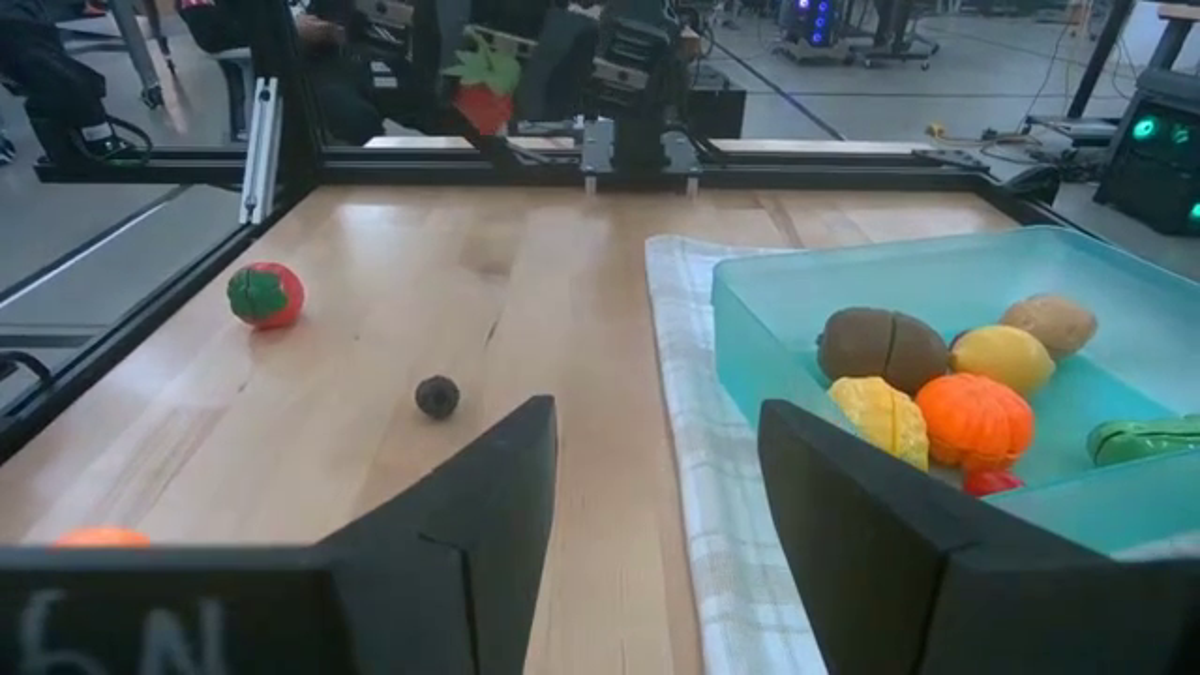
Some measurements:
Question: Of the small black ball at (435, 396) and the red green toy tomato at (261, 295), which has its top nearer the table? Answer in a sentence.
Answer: The one that's less tall is the small black ball.

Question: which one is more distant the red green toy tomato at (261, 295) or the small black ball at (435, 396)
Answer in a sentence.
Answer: Between the red green toy tomato at (261, 295) and the small black ball at (435, 396), the one lying at greater depth is the red green toy tomato.

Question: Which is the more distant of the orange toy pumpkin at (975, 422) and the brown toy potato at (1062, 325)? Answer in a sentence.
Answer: Of the orange toy pumpkin at (975, 422) and the brown toy potato at (1062, 325), the more distant from the viewpoint is the brown toy potato.

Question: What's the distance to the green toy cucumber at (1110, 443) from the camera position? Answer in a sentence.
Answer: Seen from the camera, the green toy cucumber at (1110, 443) lies at a depth of 0.278 m.

